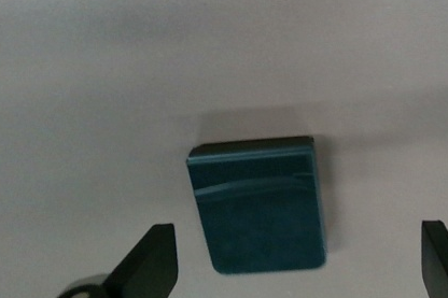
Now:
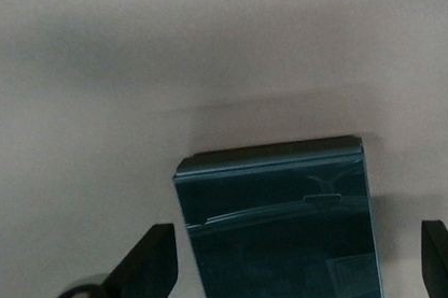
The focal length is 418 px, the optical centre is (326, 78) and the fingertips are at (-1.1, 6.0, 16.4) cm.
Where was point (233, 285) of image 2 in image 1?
[225, 234]
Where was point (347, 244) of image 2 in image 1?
[301, 209]
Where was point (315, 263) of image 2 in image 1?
[281, 220]
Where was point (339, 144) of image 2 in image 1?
[299, 142]
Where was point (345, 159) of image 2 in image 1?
[300, 153]
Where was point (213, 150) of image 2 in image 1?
[214, 142]
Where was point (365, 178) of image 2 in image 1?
[312, 165]
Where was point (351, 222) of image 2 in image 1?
[303, 194]
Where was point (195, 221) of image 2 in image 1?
[201, 189]
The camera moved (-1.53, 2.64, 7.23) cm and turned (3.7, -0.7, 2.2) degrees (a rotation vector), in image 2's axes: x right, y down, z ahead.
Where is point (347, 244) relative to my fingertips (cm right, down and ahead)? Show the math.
Same point in image 1: (301, 209)
Lens distortion: small
Without the rotation = (301, 209) rotated by (-3.7, 0.7, -2.2) degrees = (311, 240)
Shift in x = 311 − 347 = -36 px
Pixels from centre = 311 − 326 = -15 px
Depth = (focal length × move right − pixels from centre × move ahead) / shift = (418 × (-1.53) − (-15) × 7.23) / (-36) = (-639.54 − (-108.45)) / (-36) = -531.09 / (-36) = 14.8 cm
Right of the camera = (x − centre x) × depth / focal length = (347 − 326) × 14.8 / 418 = 0.7 cm
Down from the camera = (y − centre y) × depth / focal length = (244 − 78) × 14.8 / 418 = 5.9 cm
From the fingertips = (right, down, depth) − fingertips = (0.7, 5.9, 14.8) − (-1.1, 6.0, 16.4) = (1.8, -0.1, -1.6) cm
Between the fingers? yes
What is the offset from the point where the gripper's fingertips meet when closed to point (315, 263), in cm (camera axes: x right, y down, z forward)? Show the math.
Same point in image 1: (281, 220)
Lens distortion: small
Without the rotation = (281, 220) rotated by (-3.7, 0.7, -2.2) degrees = (291, 252)
Shift in x = 291 − 315 = -24 px
Pixels from centre = 291 − 326 = -35 px
Depth = (focal length × move right − pixels from centre × move ahead) / shift = (418 × (-1.53) − (-35) × 7.23) / (-24) = (-639.54 − (-253.05)) / (-24) = -386.49 / (-24) = 16.1 cm
Right of the camera = (x − centre x) × depth / focal length = (315 − 326) × 16.1 / 418 = -0.4 cm
Down from the camera = (y − centre y) × depth / focal length = (263 − 78) × 16.1 / 418 = 7.1 cm
From the fingertips = (right, down, depth) − fingertips = (-0.4, 7.1, 16.1) − (-1.1, 6.0, 16.4) = (0.7, 1.1, -0.3) cm
Between the fingers? maybe
